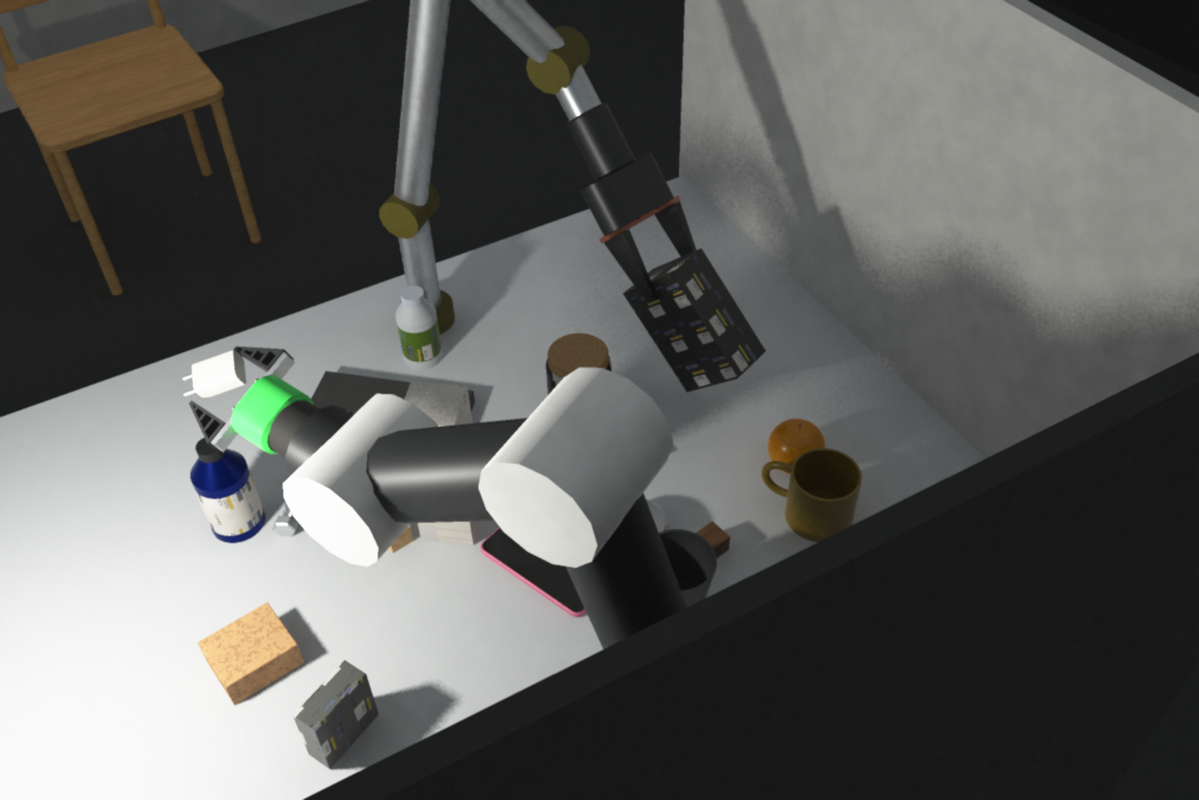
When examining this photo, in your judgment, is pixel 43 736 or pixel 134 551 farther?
pixel 134 551

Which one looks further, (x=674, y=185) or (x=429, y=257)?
(x=674, y=185)

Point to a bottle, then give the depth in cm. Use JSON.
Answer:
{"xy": [227, 494], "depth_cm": 133.3}

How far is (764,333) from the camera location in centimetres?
163.2

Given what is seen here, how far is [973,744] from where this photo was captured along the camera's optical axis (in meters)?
1.052

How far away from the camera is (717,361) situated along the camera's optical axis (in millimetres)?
1408

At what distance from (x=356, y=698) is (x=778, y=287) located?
868 millimetres

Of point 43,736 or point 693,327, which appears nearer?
point 43,736

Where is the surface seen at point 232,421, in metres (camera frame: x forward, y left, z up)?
(1.110, 0.350, -0.020)

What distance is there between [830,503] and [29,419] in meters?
1.047

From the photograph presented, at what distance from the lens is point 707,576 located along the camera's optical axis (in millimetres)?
1289

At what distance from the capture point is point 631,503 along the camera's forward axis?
35.42 inches

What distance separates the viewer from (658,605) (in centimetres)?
95.8

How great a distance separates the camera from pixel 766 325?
1.644 meters

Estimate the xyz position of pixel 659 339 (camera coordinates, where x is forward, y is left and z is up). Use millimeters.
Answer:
(1458, -76, 76)

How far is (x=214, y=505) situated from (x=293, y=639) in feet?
0.650

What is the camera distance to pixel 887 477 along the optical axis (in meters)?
1.444

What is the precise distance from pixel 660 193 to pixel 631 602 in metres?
0.631
